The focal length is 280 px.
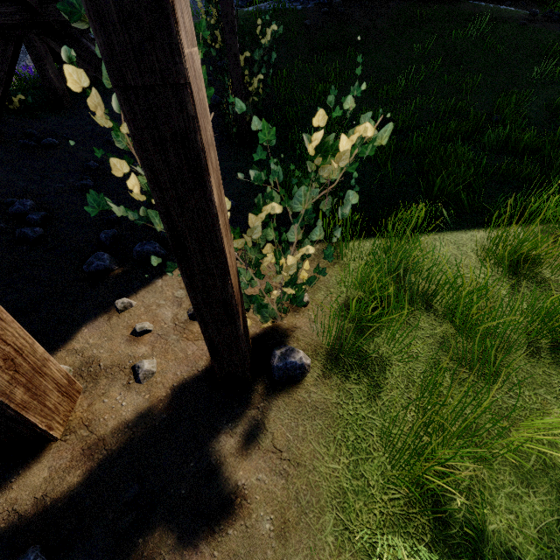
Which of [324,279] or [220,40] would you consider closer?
[324,279]

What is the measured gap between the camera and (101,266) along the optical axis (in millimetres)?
3131

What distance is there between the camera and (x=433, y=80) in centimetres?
828

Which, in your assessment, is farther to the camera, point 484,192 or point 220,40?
point 220,40

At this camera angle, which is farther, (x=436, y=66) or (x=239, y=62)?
(x=436, y=66)

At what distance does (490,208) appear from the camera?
12.5ft

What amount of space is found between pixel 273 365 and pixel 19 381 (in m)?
1.58

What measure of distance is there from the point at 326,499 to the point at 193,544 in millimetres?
771

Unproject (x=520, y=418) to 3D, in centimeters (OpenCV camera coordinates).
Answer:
(166, 96, 194)

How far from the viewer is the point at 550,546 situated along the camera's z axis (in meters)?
1.46

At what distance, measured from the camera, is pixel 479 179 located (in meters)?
4.91

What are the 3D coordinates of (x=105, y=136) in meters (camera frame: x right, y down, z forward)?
(-3.90, -3.20, 6.25)

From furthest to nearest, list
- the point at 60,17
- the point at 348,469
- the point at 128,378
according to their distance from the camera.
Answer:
1. the point at 60,17
2. the point at 128,378
3. the point at 348,469

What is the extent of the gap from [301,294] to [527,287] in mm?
2391

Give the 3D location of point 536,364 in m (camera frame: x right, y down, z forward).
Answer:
(2.05, 0.67, 2.24)

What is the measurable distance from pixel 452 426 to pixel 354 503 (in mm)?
761

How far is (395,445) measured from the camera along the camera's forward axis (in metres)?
1.77

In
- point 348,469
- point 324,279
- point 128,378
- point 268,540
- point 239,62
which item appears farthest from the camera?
point 239,62

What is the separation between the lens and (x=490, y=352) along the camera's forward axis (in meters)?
2.12

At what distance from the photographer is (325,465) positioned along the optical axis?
1.79 metres

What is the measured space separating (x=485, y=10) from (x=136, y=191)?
14.0 metres

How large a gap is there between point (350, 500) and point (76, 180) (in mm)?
5906

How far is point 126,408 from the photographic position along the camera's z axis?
206cm
